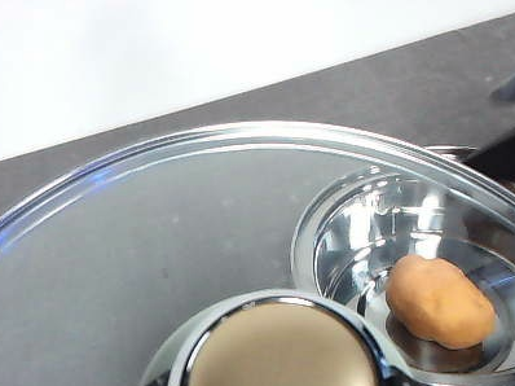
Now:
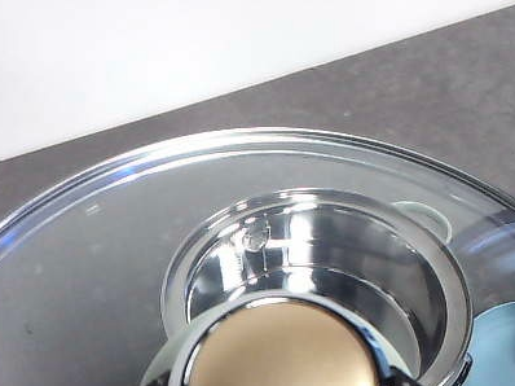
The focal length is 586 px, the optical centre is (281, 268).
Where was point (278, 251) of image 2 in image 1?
[407, 217]
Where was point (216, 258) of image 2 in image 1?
[347, 216]
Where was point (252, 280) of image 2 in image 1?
[379, 242]
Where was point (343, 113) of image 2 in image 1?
[484, 78]
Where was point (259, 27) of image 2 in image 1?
out of view
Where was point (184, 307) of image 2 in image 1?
[312, 258]
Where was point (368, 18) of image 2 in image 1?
out of view
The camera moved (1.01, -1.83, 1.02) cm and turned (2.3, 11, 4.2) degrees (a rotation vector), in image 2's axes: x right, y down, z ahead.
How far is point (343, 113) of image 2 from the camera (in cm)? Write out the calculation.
Same point in image 1: (484, 78)
Lens distortion: small
Without the rotation = (484, 78) rotated by (-2.3, -11, -4.2) degrees = (350, 102)
Disparity in y = 102 − 113 = -11 px
Pixels from centre = 102 − 268 = -166 px
Depth = (focal length × move down − pixels from centre × move ahead) / disparity = (586 × (-1.83) − (-166) × 1.02) / (-11) = (-1072.38 − (-169.32)) / (-11) = -903.06 / (-11) = 82.1 cm
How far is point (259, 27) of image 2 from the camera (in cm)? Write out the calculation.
Same point in image 1: out of view, so can't triangulate
Depth ≈ 83.2 cm
